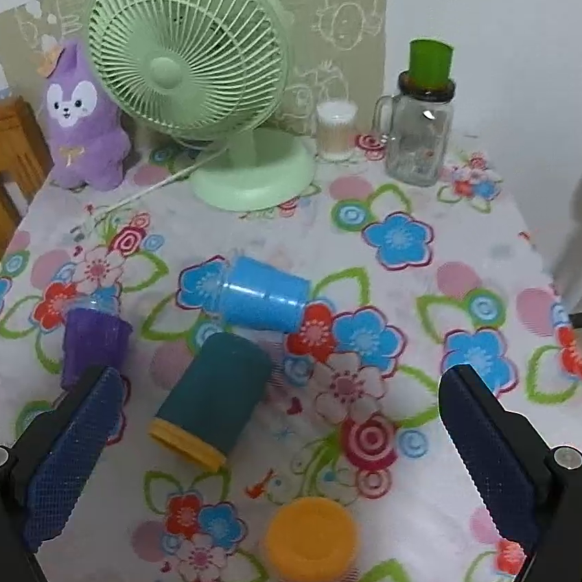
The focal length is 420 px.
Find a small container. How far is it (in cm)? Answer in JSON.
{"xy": [336, 130], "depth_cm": 55.7}
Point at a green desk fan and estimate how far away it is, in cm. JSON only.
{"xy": [194, 72], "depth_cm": 35.2}
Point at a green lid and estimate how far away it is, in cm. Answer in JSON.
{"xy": [430, 64], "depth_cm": 43.0}
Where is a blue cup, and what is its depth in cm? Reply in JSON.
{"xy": [263, 293], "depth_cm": 37.6}
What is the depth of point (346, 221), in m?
0.509
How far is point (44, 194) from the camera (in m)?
0.605
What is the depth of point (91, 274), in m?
0.481
